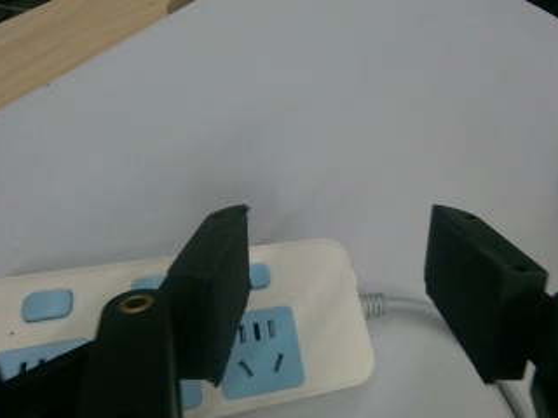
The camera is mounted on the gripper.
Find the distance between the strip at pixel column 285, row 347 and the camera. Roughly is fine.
17 centimeters
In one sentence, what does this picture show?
A robot gripper's two dark jaws are held above a pale surface where a white and blue power strip with a cable lies.
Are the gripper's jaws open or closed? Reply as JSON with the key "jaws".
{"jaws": "open"}
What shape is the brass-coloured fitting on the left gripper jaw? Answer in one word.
Round
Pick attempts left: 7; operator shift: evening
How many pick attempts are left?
7 pick attempts
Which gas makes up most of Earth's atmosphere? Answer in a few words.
Nitrogen
